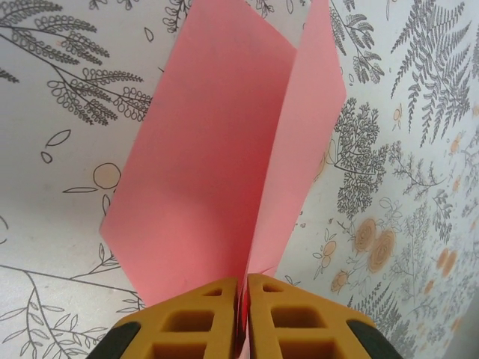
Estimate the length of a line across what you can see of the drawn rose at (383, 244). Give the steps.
Actual span ~ 4.0 cm
Edge pixels: (374, 272), (389, 229)
Span in the image = sqrt((389 - 374)**2 + (272 - 229)**2) = 46 px
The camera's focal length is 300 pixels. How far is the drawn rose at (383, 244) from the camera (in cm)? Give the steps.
Distance from the camera = focal length * actual span / span in the image = 300 * 4.0 / 46 = 26.1 cm
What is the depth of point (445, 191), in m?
0.30
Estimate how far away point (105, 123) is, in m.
0.10
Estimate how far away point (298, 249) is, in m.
0.18
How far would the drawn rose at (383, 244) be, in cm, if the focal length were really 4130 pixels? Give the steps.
Distance from the camera = focal length * actual span / span in the image = 4130 * 4.0 / 46 = 359.1 cm
